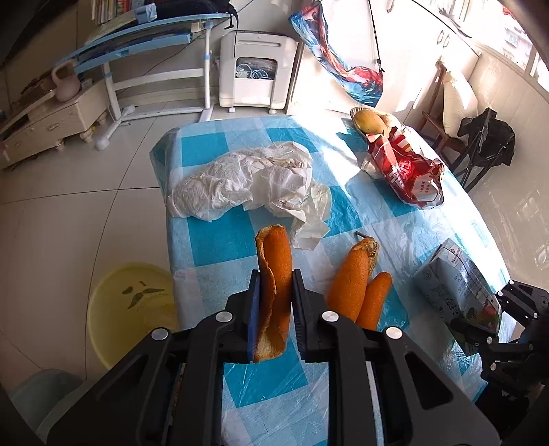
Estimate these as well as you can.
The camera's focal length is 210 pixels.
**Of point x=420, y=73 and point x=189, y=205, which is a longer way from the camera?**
point x=420, y=73

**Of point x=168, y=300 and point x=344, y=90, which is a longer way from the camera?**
point x=344, y=90

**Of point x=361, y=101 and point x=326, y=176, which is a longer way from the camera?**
point x=361, y=101

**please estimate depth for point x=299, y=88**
0.961 m

